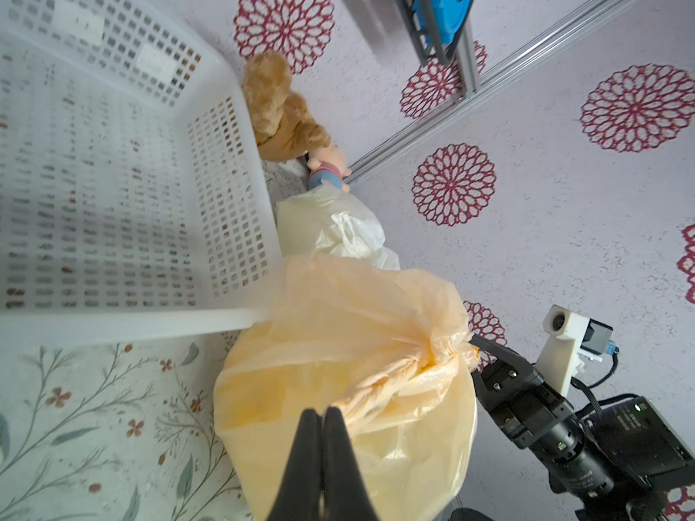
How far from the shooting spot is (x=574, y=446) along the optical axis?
1.059ft

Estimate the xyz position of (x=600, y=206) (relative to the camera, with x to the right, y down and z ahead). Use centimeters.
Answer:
(53.4, -10.9, 66.0)

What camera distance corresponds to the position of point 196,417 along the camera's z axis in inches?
11.00

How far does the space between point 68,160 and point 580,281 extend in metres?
0.882

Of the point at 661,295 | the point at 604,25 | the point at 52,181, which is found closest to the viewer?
the point at 52,181

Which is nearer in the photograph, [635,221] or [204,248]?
[204,248]

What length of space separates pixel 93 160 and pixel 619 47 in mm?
978

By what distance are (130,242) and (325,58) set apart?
1.545 ft

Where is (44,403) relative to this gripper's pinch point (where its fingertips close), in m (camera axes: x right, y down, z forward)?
(-0.214, 0.049, 0.101)

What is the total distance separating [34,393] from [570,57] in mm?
1033

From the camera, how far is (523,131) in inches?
29.03

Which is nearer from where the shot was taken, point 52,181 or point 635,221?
point 52,181

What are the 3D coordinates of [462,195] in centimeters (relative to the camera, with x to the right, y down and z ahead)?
(30.1, -16.2, 79.5)

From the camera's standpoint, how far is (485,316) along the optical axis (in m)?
0.751

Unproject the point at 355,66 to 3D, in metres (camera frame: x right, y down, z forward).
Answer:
(0.013, -0.374, 0.597)

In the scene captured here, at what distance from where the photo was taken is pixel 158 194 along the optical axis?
0.335 meters

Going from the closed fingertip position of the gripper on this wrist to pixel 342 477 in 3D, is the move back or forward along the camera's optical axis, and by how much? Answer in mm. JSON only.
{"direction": "back", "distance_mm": 33}

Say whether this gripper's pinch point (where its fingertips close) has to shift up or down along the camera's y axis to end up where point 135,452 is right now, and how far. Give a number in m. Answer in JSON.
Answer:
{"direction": "down", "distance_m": 0.100}

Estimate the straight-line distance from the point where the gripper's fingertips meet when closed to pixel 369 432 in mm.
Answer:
51

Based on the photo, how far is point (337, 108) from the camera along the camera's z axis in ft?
2.233

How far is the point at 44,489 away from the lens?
0.603ft

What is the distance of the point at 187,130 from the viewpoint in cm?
38.7

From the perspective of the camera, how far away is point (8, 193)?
21.8cm

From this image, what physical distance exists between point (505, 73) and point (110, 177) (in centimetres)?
85.9

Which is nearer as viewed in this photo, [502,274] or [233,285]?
[233,285]

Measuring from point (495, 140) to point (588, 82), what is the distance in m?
0.197

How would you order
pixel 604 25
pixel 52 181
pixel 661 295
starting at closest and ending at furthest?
pixel 52 181 < pixel 661 295 < pixel 604 25
